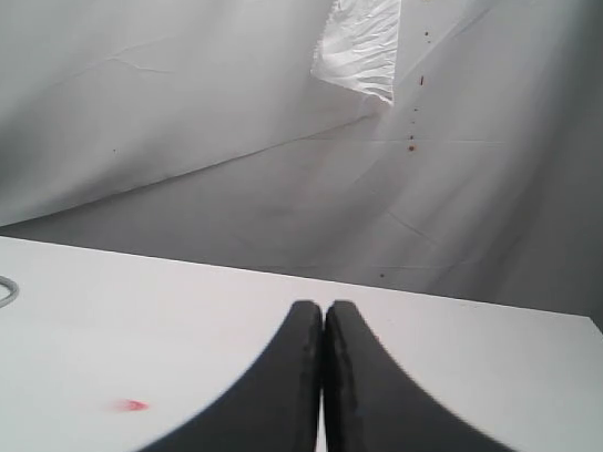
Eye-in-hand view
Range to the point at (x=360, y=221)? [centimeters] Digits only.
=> 98.0
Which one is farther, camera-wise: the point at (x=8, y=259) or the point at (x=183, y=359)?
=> point at (x=8, y=259)
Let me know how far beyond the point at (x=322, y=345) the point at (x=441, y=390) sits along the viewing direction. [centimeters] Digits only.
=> 41.6
